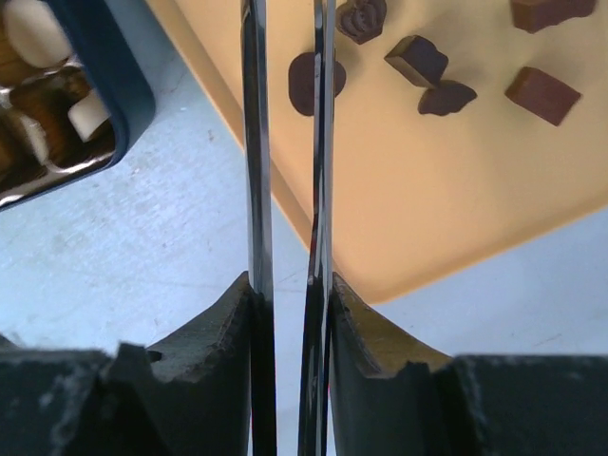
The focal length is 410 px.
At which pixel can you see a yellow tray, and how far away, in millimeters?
(474, 190), 282 millimeters

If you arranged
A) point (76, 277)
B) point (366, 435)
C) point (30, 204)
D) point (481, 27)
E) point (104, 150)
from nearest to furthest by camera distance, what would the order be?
point (366, 435), point (104, 150), point (481, 27), point (30, 204), point (76, 277)

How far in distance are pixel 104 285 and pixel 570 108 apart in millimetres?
334

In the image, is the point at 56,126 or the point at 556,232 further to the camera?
the point at 556,232

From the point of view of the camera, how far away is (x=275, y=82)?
236 mm

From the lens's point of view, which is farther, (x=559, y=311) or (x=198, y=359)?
(x=559, y=311)

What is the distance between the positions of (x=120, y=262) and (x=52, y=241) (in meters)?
0.048

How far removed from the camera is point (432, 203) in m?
0.286

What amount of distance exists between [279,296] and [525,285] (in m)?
0.199

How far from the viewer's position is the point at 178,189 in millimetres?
269

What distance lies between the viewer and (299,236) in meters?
0.280

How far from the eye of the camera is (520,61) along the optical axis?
241mm

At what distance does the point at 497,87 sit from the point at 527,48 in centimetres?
2.5

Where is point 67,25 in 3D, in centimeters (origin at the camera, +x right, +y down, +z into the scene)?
(-9.9, -8.5, 16.7)

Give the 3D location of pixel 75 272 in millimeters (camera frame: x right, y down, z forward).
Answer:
(-170, 33, 297)

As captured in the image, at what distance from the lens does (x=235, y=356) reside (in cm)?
8.9

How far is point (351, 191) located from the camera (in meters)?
0.276

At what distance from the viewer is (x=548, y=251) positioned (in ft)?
1.042
